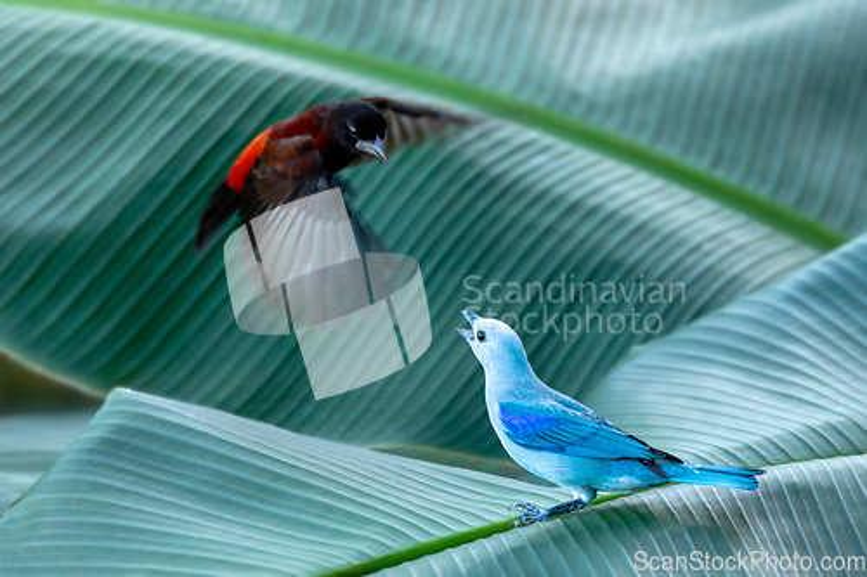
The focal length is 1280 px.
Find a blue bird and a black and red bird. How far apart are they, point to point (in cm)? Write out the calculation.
Blue bird: at (573, 432), depth ≈ 57.7 cm
Black and red bird: at (314, 156), depth ≈ 70.0 cm
Gap in the image plane ≈ 18.8 cm
Depth gap = 70.0 − 57.7 = 12.3 cm
Total distance = √(gap in the image plane² + depth gap²) = √(18.8² + 12.3²) = 22.5 cm
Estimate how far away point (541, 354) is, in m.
0.834
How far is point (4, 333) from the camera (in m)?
0.966
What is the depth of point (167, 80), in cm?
104.2
